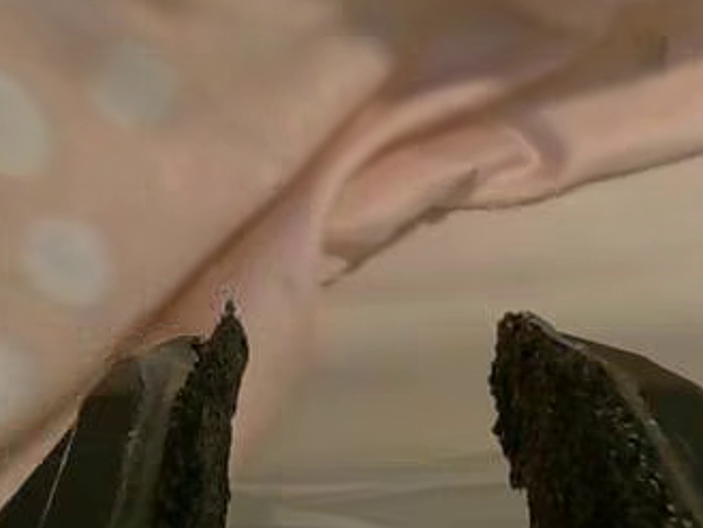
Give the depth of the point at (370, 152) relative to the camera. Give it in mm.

It's about 202 millimeters away.

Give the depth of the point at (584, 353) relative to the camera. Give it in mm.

It's about 91 millimeters away.

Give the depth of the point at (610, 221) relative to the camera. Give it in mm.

It's about 205 millimeters away.

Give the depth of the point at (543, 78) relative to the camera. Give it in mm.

It's about 220 millimeters away.

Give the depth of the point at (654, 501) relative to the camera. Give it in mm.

It's about 71 millimeters away.

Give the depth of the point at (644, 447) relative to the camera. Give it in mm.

It's about 74 millimeters away.

